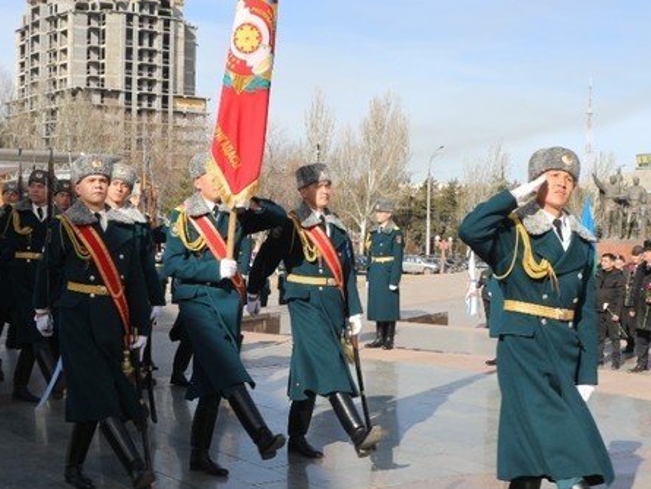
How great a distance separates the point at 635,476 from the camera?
24.1 ft

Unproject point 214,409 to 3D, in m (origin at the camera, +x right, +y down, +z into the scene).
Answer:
(-0.71, 1.05, 7.32)

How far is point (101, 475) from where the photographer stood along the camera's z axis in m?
7.34

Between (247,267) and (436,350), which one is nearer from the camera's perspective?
(247,267)

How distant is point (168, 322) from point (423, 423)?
970 centimetres

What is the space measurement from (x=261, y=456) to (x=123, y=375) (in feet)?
3.30

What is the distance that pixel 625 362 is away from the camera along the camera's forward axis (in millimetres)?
15680

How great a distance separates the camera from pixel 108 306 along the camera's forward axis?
6.87 metres

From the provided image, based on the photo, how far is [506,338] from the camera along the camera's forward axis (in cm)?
533

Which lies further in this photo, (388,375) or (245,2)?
(388,375)

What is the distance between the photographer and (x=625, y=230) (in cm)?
3370

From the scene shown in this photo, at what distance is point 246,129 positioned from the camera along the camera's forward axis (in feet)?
24.5

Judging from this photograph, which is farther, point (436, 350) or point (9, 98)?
point (9, 98)

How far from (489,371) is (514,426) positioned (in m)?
7.63

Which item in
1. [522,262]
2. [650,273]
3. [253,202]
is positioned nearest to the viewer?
[522,262]

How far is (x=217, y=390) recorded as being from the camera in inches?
285

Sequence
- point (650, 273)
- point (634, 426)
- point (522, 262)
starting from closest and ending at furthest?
point (522, 262) < point (634, 426) < point (650, 273)

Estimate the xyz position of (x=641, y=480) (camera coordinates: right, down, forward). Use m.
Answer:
(2.07, 1.55, 7.23)

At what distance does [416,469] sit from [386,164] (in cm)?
5349

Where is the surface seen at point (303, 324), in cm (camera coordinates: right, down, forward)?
(-14, 53, 758)

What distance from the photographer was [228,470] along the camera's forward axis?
24.4 feet

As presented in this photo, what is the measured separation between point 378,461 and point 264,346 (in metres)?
7.58

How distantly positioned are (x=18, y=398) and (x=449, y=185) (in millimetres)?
66195
